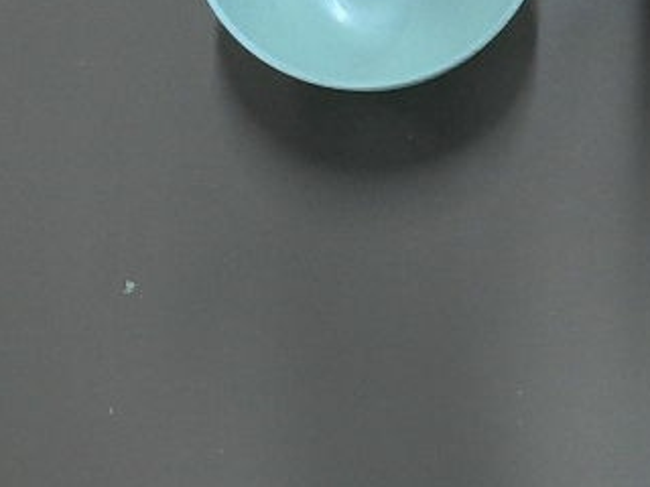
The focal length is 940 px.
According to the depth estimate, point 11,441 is 42.0 cm from the camera.
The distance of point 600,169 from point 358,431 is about 14.7 cm.
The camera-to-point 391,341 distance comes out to 38.8 cm.
